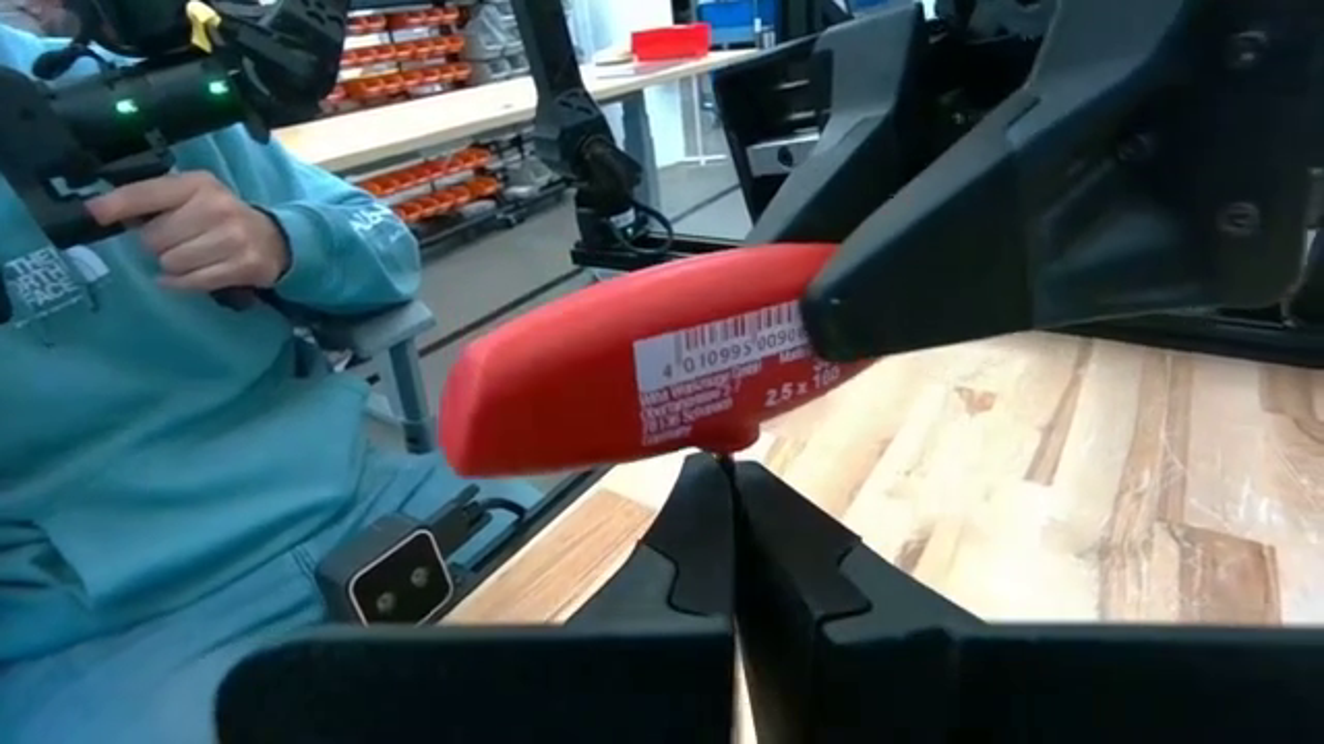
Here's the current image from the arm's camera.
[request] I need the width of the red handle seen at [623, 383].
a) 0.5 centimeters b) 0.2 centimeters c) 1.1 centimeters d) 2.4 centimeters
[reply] d)
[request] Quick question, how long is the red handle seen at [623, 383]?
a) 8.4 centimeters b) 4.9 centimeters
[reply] b)
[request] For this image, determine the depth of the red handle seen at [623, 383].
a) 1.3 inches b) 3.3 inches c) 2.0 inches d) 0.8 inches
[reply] b)
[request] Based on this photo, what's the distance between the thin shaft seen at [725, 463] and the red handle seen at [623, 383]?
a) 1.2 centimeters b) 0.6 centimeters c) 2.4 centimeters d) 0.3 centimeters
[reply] c)
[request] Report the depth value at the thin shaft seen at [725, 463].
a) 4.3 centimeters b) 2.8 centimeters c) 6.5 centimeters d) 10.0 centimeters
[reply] d)
